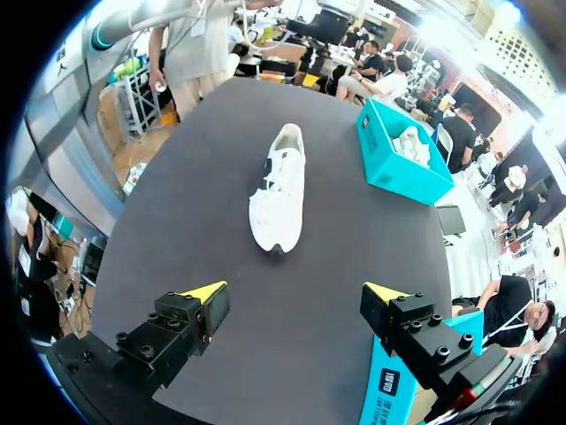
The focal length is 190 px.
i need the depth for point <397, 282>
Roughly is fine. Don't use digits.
Thirty-nine centimetres.
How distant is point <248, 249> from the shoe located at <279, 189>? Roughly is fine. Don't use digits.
Thirteen centimetres.
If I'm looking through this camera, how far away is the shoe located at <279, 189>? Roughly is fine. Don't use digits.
Thirty-five centimetres.
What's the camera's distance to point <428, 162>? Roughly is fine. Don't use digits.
Fifty-eight centimetres.
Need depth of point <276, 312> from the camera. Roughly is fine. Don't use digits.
Thirty-one centimetres.
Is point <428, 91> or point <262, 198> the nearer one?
Point <262, 198>.
